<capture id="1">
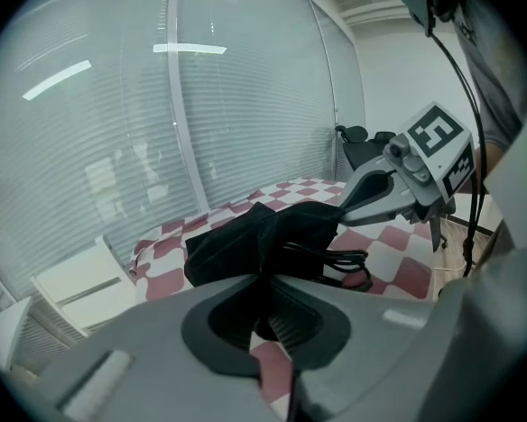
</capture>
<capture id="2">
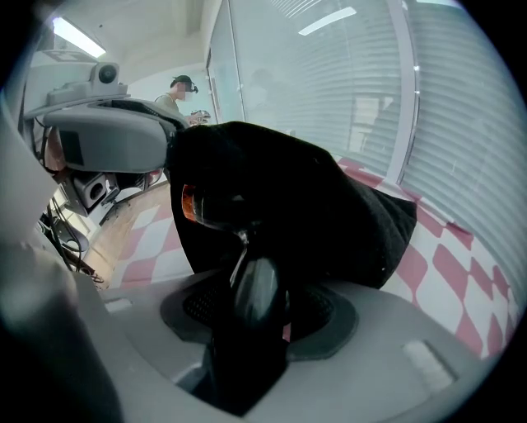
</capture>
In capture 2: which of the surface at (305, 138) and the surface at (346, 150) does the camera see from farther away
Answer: The farther one is the surface at (305, 138).
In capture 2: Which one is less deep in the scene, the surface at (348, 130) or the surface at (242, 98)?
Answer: That would be the surface at (348, 130).
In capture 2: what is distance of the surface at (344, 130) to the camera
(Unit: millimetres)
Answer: The surface at (344, 130) sits about 314 millimeters away.
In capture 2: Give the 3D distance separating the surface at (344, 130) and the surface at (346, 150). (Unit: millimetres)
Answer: It's about 61 millimeters.
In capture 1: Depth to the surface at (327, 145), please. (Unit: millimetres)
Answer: 903 millimeters.
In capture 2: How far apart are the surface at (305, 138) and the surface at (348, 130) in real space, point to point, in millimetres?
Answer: Around 206 millimeters.
